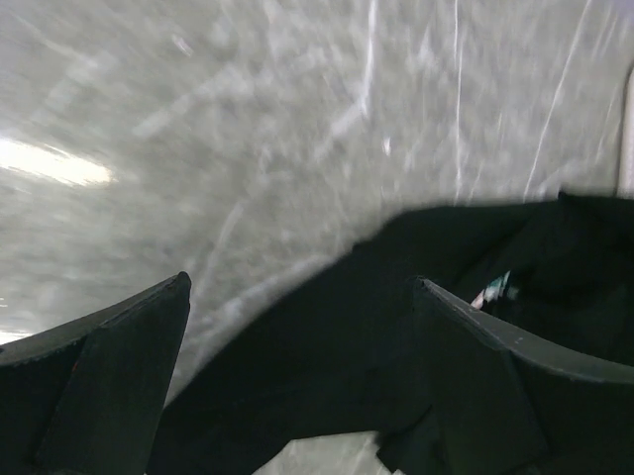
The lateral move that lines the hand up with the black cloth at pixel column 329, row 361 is 1.6 centimetres to the right.
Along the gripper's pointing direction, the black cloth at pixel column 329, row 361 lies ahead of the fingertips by 3.9 centimetres.
